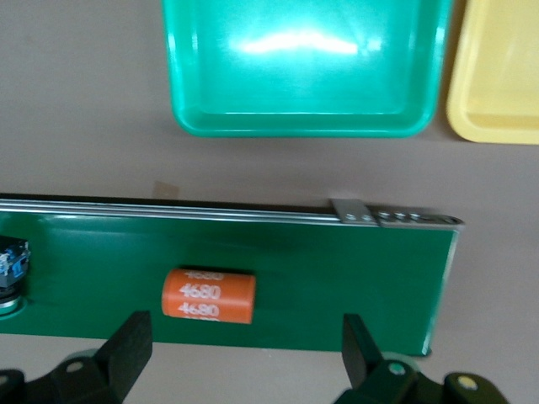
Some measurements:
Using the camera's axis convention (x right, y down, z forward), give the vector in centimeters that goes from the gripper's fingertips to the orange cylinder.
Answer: -5.6, 2.6, 14.2
